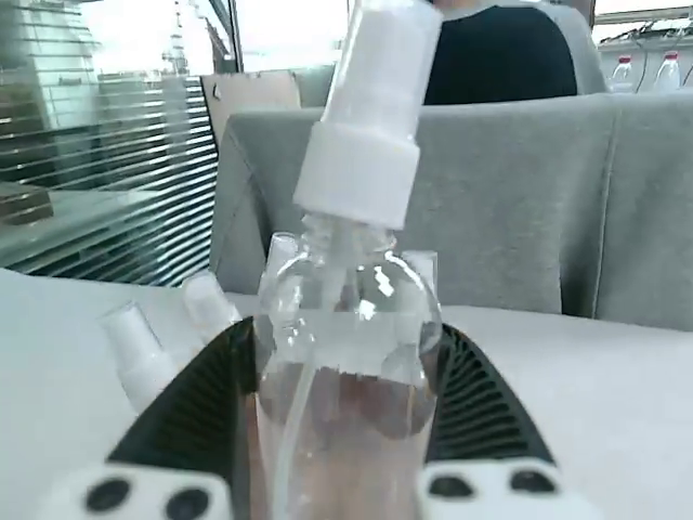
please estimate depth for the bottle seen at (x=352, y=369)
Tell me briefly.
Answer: Somewhere near 109 mm.
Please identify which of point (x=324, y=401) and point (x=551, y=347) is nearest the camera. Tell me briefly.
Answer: Point (x=324, y=401) is nearer the lens.
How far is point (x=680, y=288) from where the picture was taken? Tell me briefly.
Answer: 412 mm.
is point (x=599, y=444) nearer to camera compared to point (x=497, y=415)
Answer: no
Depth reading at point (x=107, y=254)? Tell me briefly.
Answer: About 1062 mm.
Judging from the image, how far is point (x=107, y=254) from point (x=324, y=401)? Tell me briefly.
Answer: Looks like 1073 mm.
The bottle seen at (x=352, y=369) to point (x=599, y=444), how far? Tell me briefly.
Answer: About 291 mm apart.
